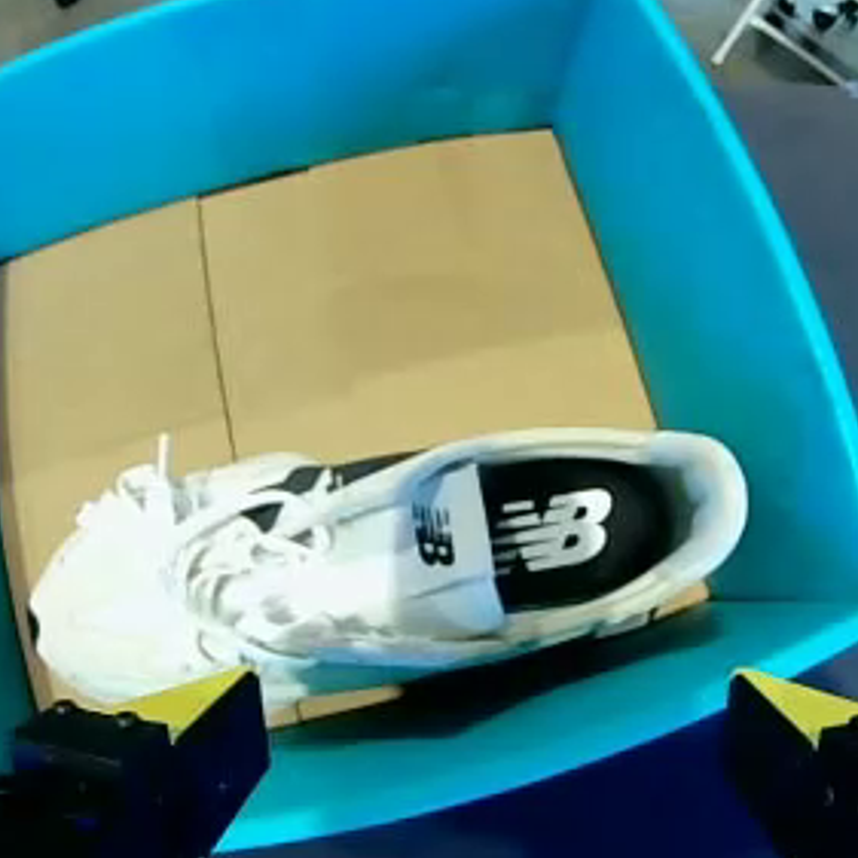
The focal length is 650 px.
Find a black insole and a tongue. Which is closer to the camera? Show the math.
Black insole: pixel (581, 526), depth ≈ 26.3 cm
Tongue: pixel (410, 563), depth ≈ 19.1 cm
Depths: 19.1 < 26.3
Closer to the camera: tongue
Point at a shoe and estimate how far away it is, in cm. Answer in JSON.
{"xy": [227, 581], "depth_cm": 20.1}
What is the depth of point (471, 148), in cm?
34.5
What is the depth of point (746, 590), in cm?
27.0
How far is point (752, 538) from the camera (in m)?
0.260
